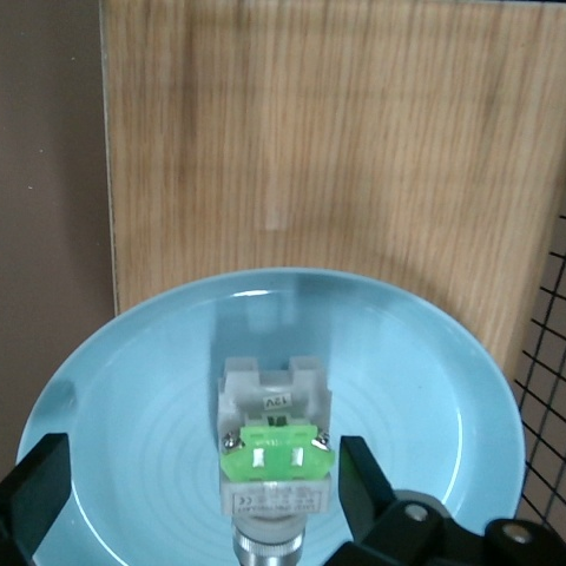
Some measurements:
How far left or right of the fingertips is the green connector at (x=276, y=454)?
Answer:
right by 2.4 centimetres
